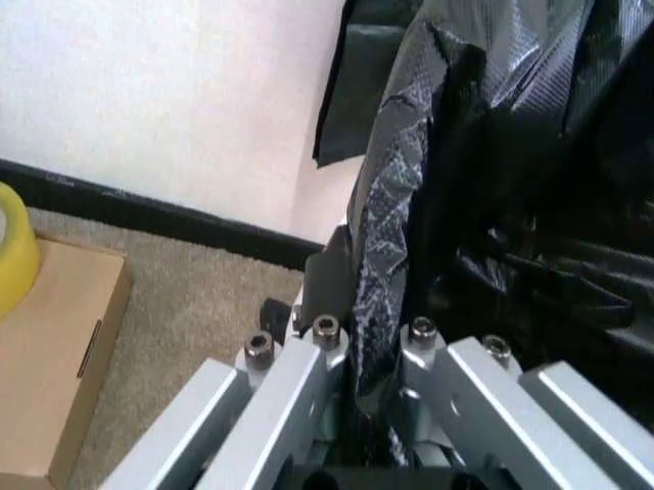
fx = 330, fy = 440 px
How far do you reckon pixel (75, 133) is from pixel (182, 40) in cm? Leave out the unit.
17.5
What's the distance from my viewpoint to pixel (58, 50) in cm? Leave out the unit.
33.6
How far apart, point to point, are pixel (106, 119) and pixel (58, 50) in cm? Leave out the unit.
6.5
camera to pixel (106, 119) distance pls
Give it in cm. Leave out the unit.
38.6
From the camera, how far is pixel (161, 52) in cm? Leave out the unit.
34.3
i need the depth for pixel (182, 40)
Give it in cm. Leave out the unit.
33.6
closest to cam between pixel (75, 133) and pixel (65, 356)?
pixel (65, 356)
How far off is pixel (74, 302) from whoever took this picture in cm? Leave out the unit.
35.3
